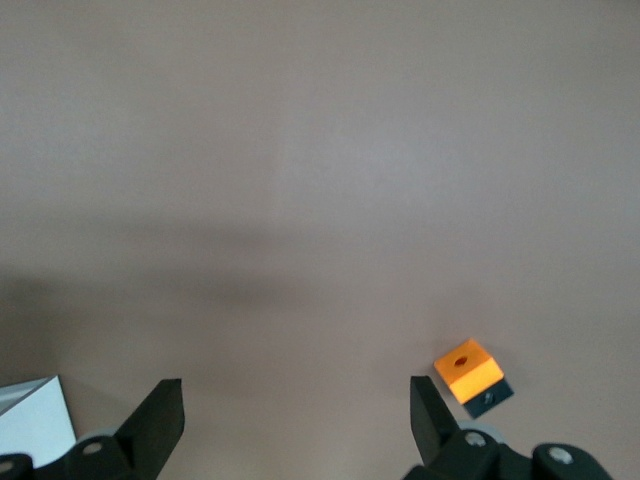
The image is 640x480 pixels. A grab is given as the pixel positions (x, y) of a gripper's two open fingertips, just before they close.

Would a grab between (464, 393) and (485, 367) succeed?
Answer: No

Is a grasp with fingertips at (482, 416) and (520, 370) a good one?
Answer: No

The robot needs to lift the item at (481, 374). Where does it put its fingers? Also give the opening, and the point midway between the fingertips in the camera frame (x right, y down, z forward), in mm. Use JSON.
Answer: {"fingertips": [[448, 397], [500, 363]], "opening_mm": 90, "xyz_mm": [222, 203, 563]}

